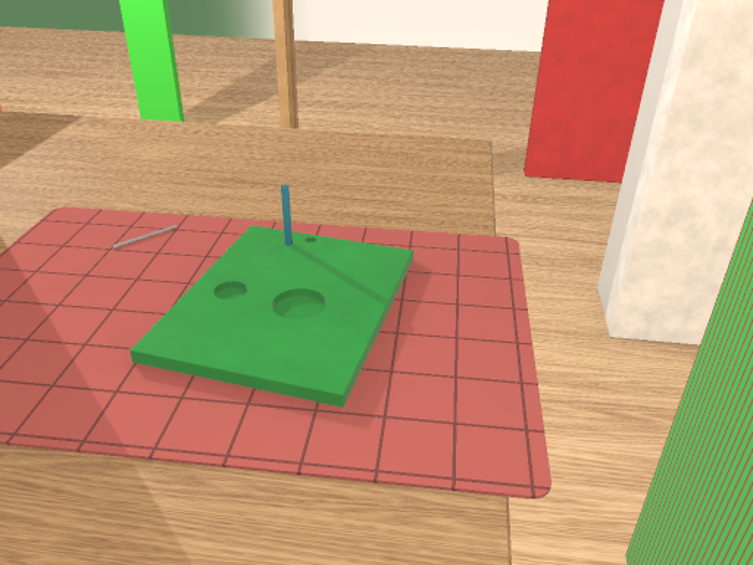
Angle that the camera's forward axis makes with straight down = 57°
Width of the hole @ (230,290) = 0.027 m
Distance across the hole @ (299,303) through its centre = 0.042 m
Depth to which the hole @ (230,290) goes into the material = 0.006 m
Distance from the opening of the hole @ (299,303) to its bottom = 0.007 m
